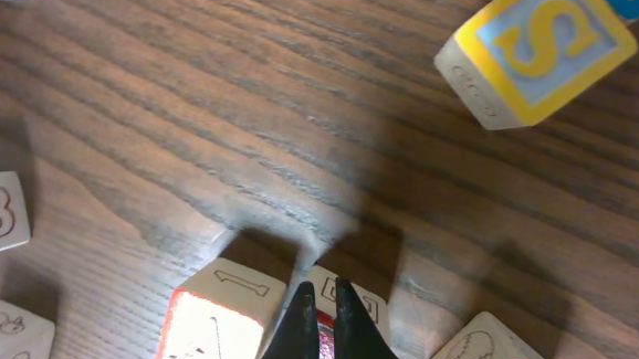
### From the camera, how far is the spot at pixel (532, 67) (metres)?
Around 0.085m

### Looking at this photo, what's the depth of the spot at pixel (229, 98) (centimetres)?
Around 12.8cm

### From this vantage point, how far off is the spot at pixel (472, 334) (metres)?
Around 0.116m

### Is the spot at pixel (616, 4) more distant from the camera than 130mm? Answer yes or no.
No

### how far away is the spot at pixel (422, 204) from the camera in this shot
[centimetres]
Around 12.1cm

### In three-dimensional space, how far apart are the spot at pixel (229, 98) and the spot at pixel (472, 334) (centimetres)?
Around 11.4cm

